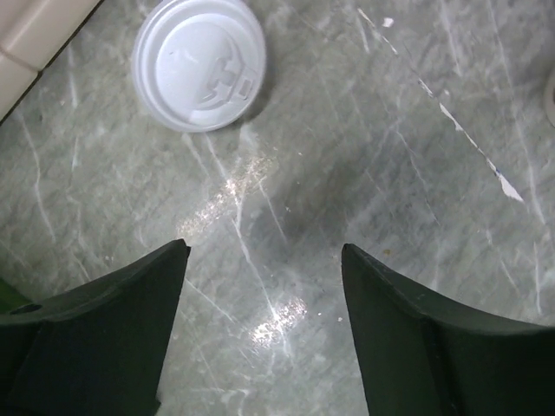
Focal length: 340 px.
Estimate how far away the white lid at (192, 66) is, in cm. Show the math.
Real size ≈ 9.4 cm
Endpoints: (131, 66), (266, 66)
Apparent size = 266 - 131 = 135 px
Distance from the camera = focal length * real size / apparent size = 340 * 9.4 / 135 = 23.7 cm
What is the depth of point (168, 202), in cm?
25.1
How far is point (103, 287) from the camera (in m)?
0.092
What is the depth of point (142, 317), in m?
0.103
